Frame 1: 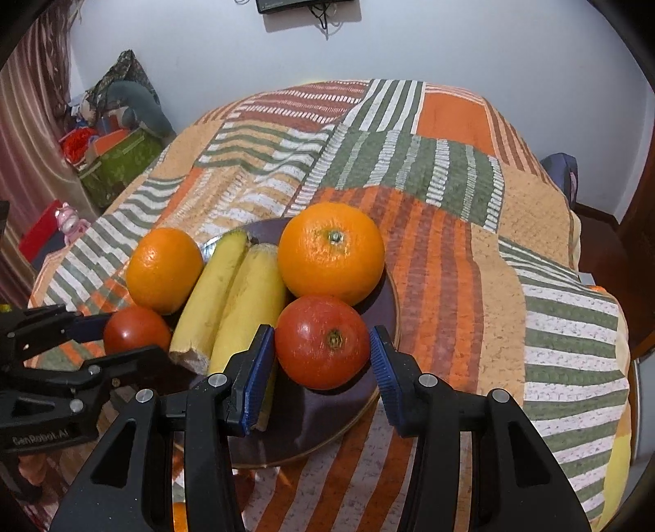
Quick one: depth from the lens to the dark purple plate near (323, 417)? 11.1 centimeters
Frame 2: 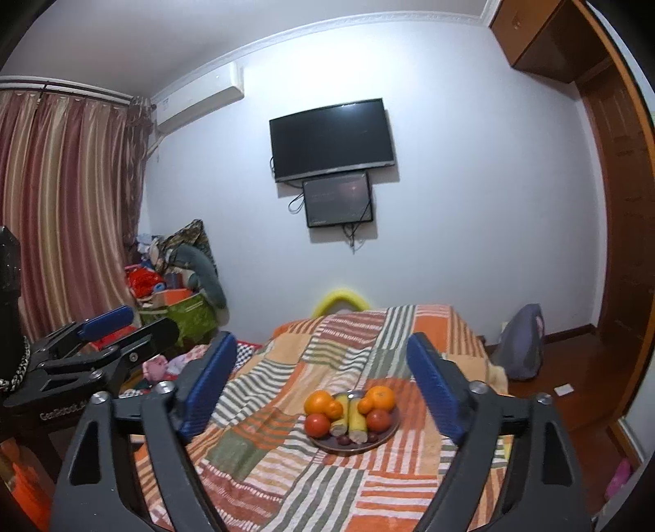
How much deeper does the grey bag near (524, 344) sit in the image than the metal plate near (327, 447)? 69.1 centimeters
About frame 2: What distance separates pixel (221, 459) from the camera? 34.7 centimeters
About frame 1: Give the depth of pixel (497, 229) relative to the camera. 21.6 centimeters
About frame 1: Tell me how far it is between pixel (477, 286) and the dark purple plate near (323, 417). 13.2 centimeters
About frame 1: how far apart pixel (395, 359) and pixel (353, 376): 4.2 centimeters
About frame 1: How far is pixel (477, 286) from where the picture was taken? 15.3 centimeters
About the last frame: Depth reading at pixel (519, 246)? 123.8 centimeters
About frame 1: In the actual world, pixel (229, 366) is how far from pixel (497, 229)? 26.9 centimeters
